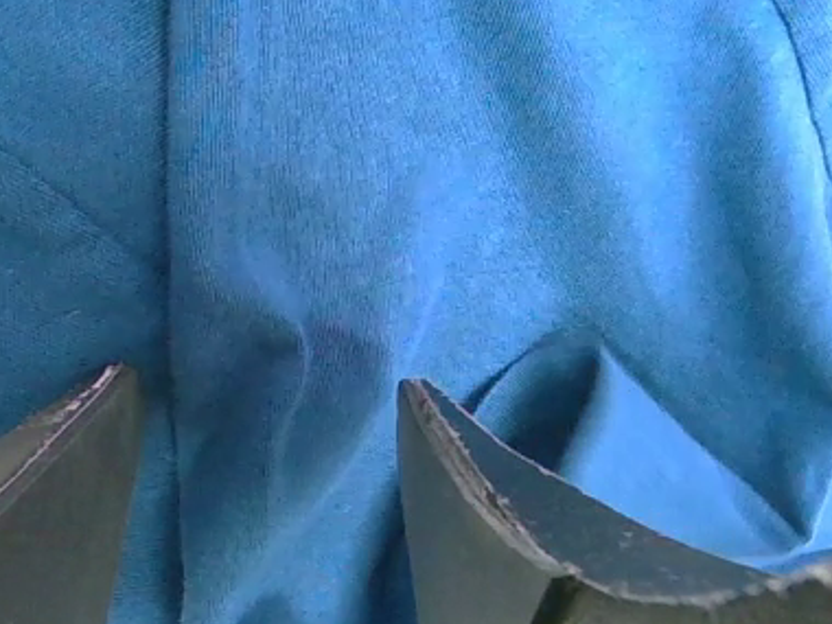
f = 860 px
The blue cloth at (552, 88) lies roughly 7.4 centimetres from the fingertips.
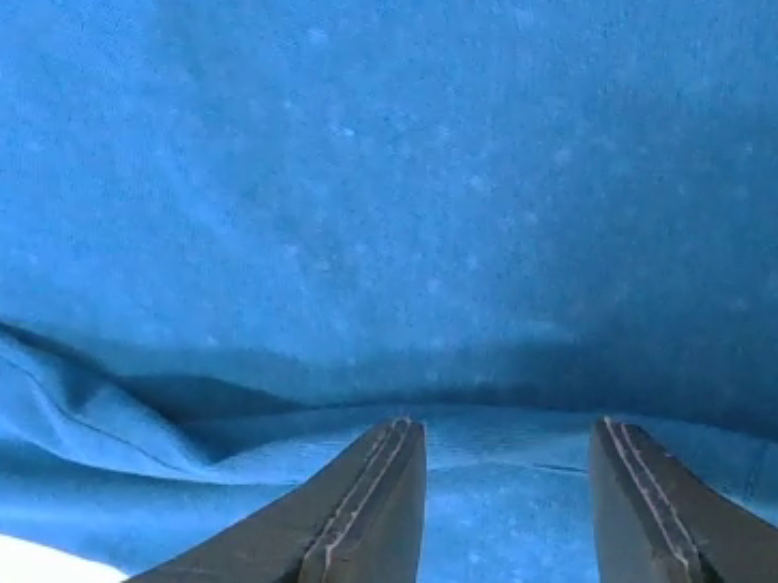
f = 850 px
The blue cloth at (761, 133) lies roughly 6.8 centimetres from the fingertips.
